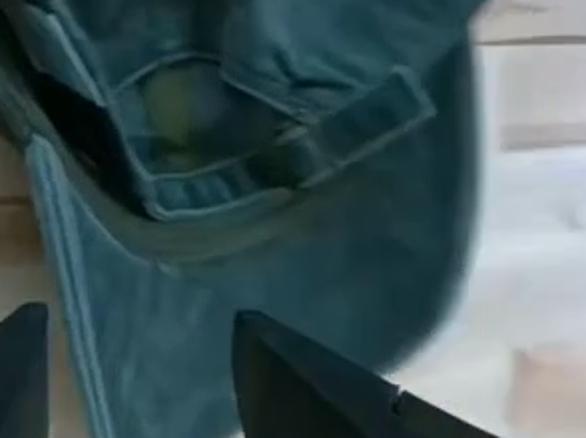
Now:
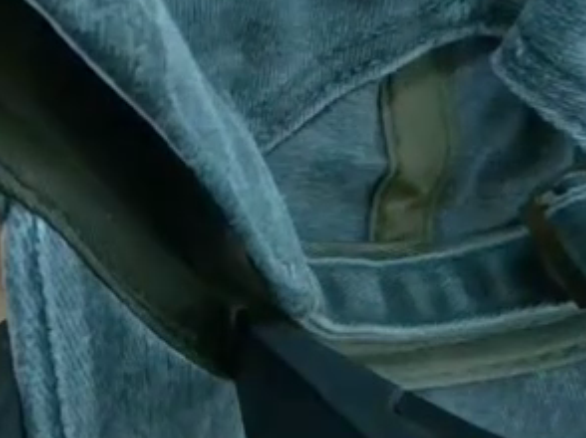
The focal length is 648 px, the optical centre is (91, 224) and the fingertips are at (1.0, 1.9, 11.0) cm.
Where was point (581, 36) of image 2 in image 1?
[264, 54]
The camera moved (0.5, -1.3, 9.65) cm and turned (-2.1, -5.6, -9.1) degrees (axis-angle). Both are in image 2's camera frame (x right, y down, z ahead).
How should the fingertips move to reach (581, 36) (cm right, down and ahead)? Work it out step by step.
Match in image 1: (264, 54)
Lens distortion: small
Without the rotation = (264, 54) rotated by (2.1, 5.6, 9.1) degrees = (364, 58)
Parallax in x = 364 - 581 = -217 px
Pixels from centre = 364 - 91 = 273 px
Depth = (focal length × move right - pixels from centre × move ahead) / parallax = (648 × 0.5 - 273 × 9.65) / (-217) = (324 - 2634.45) / (-217) = -2310.45 / (-217) = 10.6 cm
Right of the camera = (x - centre x) × depth / focal length = (581 - 91) × 10.6 / 648 = 8.0 cm
Down from the camera = (y - centre y) × depth / focal length = (36 - 224) × 10.6 / 648 = -3.1 cm
Offset = (right, down, depth) - fingertips = (8.0, -3.1, 10.6) - (1.0, 1.9, 11.0) = (7.0, -5.0, -0.4) cm
Would closing now pinch that exact spot? no
